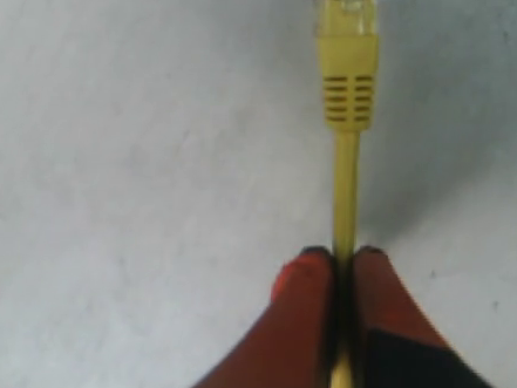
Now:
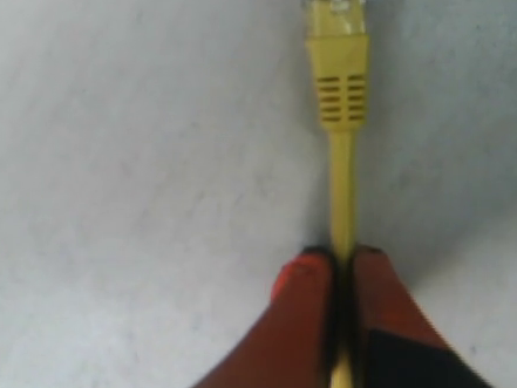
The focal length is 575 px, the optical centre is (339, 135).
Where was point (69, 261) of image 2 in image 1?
[63, 193]
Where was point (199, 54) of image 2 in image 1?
[181, 2]
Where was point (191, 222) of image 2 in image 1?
[175, 157]
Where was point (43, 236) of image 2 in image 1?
[39, 169]
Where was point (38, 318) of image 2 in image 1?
[34, 244]
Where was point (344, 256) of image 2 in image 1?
on the gripper
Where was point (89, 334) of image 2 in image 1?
[82, 260]
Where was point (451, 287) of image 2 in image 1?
[414, 219]
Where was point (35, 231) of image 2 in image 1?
[31, 165]
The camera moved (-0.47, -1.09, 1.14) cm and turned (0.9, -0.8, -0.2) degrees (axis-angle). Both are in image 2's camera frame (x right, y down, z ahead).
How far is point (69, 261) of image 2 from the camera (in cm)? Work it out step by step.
Same point in image 1: (63, 193)
Lens distortion: small
With the camera's turn undone = (63, 193) rotated by (-0.9, 0.8, 0.2) degrees = (72, 201)
Disparity in y = 201 - 261 = -60 px
Pixels from centre = 201 - 135 = 66 px
Depth = (focal length · move down - pixels from centre · move ahead) / disparity = (575 · (-1.09) - 66 · 1.14) / (-60) = (-626.75 - 75.24) / (-60) = -701.99 / (-60) = 11.7 cm
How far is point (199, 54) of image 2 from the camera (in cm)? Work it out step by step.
Same point in image 1: (181, 2)
Lens distortion: small
With the camera's turn undone = (181, 2) rotated by (-0.9, 0.8, 0.2) degrees = (191, 11)
Disparity in y = 11 - 54 = -43 px
Pixels from centre = 11 - 135 = -124 px
Depth = (focal length · move down - pixels from centre · move ahead) / disparity = (575 · (-1.09) - (-124) · 1.14) / (-43) = (-626.75 - (-141.36)) / (-43) = -485.39 / (-43) = 11.3 cm
